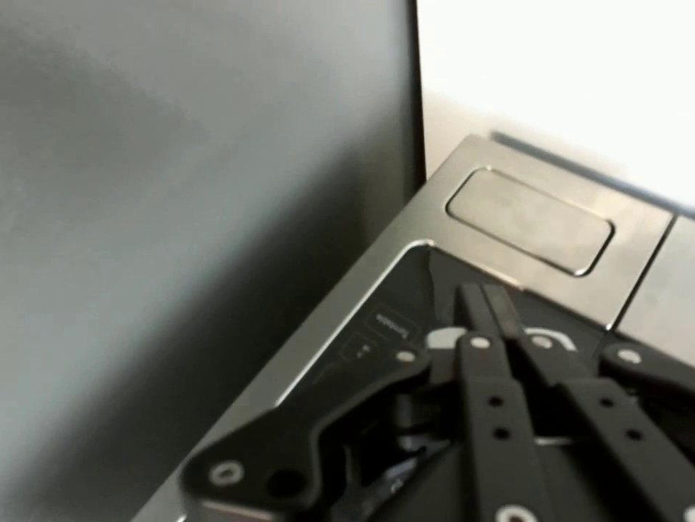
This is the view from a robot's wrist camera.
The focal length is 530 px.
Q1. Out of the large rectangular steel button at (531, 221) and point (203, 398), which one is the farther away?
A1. point (203, 398)

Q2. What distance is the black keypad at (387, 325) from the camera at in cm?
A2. 20.1

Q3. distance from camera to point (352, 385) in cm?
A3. 10.9

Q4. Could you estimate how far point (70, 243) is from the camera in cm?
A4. 19.2

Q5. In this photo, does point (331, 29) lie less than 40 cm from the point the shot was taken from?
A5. Yes.

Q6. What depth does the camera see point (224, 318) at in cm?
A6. 28.1

